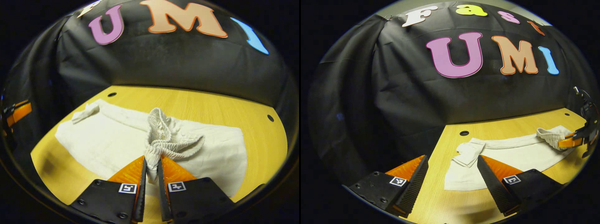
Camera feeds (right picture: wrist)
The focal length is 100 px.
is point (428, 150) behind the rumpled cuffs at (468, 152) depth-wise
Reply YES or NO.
YES

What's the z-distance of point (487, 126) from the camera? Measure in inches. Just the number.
21.6

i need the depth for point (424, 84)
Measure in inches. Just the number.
21.8

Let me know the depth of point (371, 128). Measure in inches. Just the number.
18.6

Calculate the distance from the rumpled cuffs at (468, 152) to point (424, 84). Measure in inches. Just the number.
18.4

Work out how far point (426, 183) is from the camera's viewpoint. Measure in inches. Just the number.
8.7

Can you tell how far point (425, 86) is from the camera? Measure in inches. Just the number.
22.0

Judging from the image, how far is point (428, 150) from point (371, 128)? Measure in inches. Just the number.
18.6

